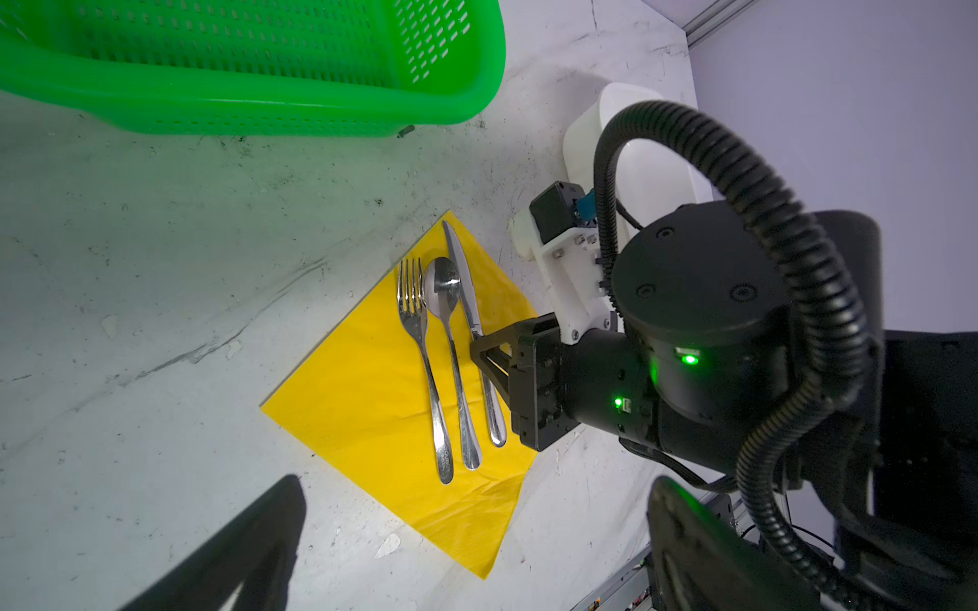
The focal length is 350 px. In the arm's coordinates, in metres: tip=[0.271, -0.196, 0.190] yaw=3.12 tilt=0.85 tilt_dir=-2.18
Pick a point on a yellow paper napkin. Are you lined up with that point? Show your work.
Yellow paper napkin: at (364, 386)
Going straight down, the gripper lands at: (343, 428)
Offset right in the picture ≈ 0.012 m
Offset up in the picture ≈ 0.026 m
Picture right, in the arm's axes = (cos(yaw), sin(yaw)) = (cos(3.12), sin(3.12)) = (-1.000, 0.022)
Picture up, in the arm's axes = (-sin(yaw), cos(yaw)) = (-0.022, -1.000)
Move = offset right × picture right + offset up × picture up = 0.012 × (-1.000, 0.022) + 0.026 × (-0.022, -1.000) = (-0.013, -0.026) m
Goal = tip + move = (0.271, -0.196) + (-0.013, -0.026) = (0.258, -0.222) m
Length of the move = √((-0.013)² + (-0.026)²) = 0.029 m
Lined up (within 0.02 m)? 0.029 ≥ 0.02, so no
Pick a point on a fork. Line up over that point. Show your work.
Fork: at (423, 359)
Going straight down, the gripper lands at: (343, 428)
Offset right in the picture ≈ 0.055 m
Offset up in the picture ≈ 0.044 m
Picture right, in the arm's axes = (cos(yaw), sin(yaw)) = (cos(3.12), sin(3.12)) = (-1.000, 0.022)
Picture up, in the arm's axes = (-sin(yaw), cos(yaw)) = (-0.022, -1.000)
Move = offset right × picture right + offset up × picture up = 0.055 × (-1.000, 0.022) + 0.044 × (-0.022, -1.000) = (-0.056, -0.043) m
Goal = tip + move = (0.271, -0.196) + (-0.056, -0.043) = (0.215, -0.239) m
Length of the move = √((-0.056)² + (-0.043)²) = 0.071 m
Lined up before the move (within 0.02 m)? 0.071 ≥ 0.02, so no
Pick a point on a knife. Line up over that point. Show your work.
Knife: at (465, 285)
Going straight down, the gripper lands at: (343, 428)
Offset right in the picture ≈ 0.086 m
Offset up in the picture ≈ 0.102 m
Picture right, in the arm's axes = (cos(yaw), sin(yaw)) = (cos(3.12), sin(3.12)) = (-1.000, 0.022)
Picture up, in the arm's axes = (-sin(yaw), cos(yaw)) = (-0.022, -1.000)
Move = offset right × picture right + offset up × picture up = 0.086 × (-1.000, 0.022) + 0.102 × (-0.022, -1.000) = (-0.088, -0.100) m
Goal = tip + move = (0.271, -0.196) + (-0.088, -0.100) = (0.183, -0.296) m
Length of the move = √((-0.088)² + (-0.100)²) = 0.133 m
Lined up before the move (within 0.02 m)? 0.133 ≥ 0.02, so no
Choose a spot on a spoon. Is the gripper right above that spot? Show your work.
Spoon: at (450, 339)
Going straight down, the gripper lands at: (343, 428)
Offset right in the picture ≈ 0.079 m
Offset up in the picture ≈ 0.061 m
Picture right, in the arm's axes = (cos(yaw), sin(yaw)) = (cos(3.12), sin(3.12)) = (-1.000, 0.022)
Picture up, in the arm's axes = (-sin(yaw), cos(yaw)) = (-0.022, -1.000)
Move = offset right × picture right + offset up × picture up = 0.079 × (-1.000, 0.022) + 0.061 × (-0.022, -1.000) = (-0.080, -0.059) m
Goal = tip + move = (0.271, -0.196) + (-0.080, -0.059) = (0.191, -0.255) m
Length of the move = √((-0.080)² + (-0.059)²) = 0.099 m
Lined up (within 0.02 m)? 0.099 ≥ 0.02, so no
